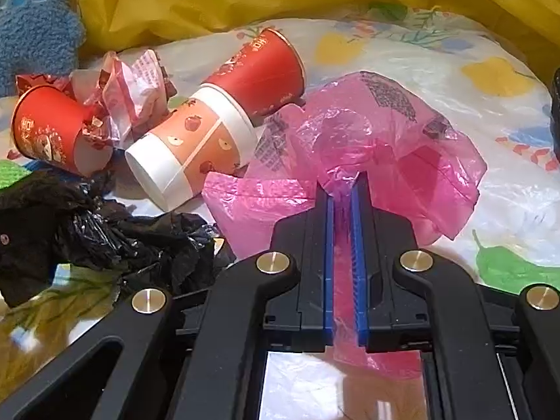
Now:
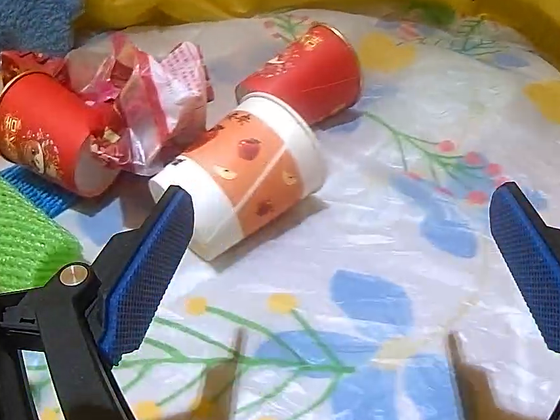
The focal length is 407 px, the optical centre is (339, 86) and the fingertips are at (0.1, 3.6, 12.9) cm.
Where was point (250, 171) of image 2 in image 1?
[192, 139]
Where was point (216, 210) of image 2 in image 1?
[168, 169]
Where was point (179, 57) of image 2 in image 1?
[143, 61]
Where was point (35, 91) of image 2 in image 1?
[43, 98]
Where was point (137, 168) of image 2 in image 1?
[115, 143]
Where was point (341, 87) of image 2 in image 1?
[285, 78]
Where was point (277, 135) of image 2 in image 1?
[215, 112]
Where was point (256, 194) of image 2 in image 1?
[198, 156]
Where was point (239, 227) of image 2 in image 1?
[187, 182]
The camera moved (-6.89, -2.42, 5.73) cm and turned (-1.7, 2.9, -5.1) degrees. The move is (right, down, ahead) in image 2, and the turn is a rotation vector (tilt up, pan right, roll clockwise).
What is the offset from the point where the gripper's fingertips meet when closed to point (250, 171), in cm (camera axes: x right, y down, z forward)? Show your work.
Match in image 1: (192, 139)
Lens distortion: too large to triangulate
Estimated depth: about 19.8 cm
Right of the camera: about -4.5 cm
Down from the camera: about 4.3 cm
From the fingertips = (right, down, depth) - fingertips = (-4.5, 4.3, 19.8) - (0.1, 3.6, 12.9) = (-4.6, 0.7, 6.9) cm
If I closed now, would that point be between the fingertips? no
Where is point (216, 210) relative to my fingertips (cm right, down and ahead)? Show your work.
Match in image 1: (168, 169)
Lens distortion: too large to triangulate
Estimated depth: about 18.4 cm
Right of the camera: about -6.0 cm
Down from the camera: about 6.0 cm
From the fingertips = (right, down, depth) - fingertips = (-6.0, 6.0, 18.4) - (0.1, 3.6, 12.9) = (-6.1, 2.4, 5.5) cm
If I closed now, would that point be between the fingertips? no
